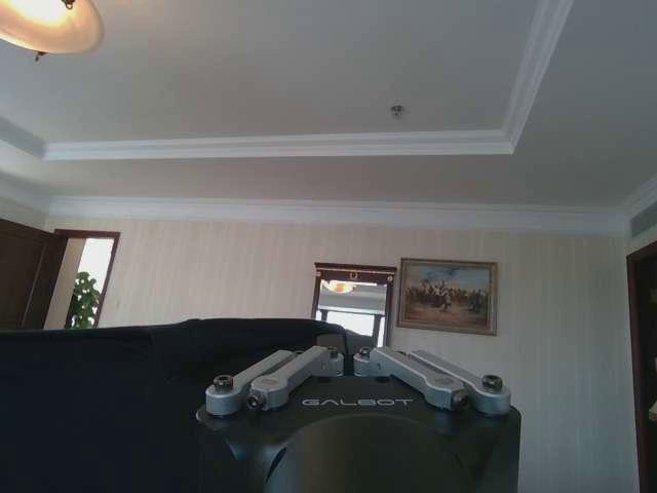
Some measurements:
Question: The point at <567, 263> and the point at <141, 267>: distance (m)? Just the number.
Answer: 4.03

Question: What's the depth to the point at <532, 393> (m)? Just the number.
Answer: 3.04

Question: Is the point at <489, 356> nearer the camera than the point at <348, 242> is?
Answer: yep

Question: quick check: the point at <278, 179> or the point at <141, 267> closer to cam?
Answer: point at <278, 179>

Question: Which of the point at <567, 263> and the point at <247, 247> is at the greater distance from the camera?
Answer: point at <247, 247>

